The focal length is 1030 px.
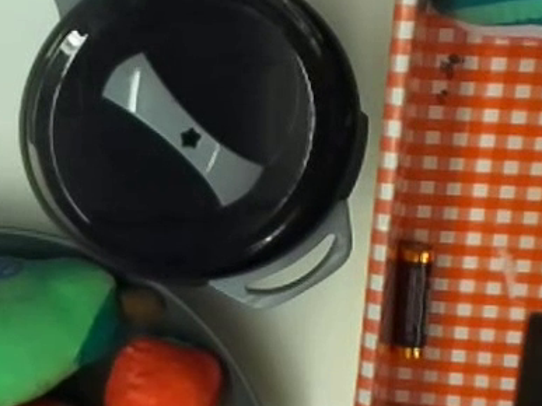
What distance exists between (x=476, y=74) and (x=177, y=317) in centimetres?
15.6

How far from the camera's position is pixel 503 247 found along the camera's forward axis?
1.517 feet

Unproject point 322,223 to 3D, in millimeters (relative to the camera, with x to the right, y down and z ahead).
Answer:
(17, 7, 380)

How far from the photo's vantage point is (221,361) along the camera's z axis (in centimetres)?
45.0

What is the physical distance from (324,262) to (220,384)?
8.5 centimetres

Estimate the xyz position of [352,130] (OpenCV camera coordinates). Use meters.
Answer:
(0.026, -0.025, 0.370)

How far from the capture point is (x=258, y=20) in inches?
13.92

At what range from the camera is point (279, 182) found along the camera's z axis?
1.212 feet

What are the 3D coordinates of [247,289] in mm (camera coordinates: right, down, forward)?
(-10, 32, 392)

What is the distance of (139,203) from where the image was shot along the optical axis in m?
0.361

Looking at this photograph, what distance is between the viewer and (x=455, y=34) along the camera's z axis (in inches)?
17.19

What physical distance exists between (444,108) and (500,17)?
7.5 cm

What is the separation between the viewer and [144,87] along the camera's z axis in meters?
0.342

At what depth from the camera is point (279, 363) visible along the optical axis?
0.475m

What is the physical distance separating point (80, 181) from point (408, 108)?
0.118 m

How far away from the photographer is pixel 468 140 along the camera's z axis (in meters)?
0.450

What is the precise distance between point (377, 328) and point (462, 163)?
11.2cm

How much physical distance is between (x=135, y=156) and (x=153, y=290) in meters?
0.100
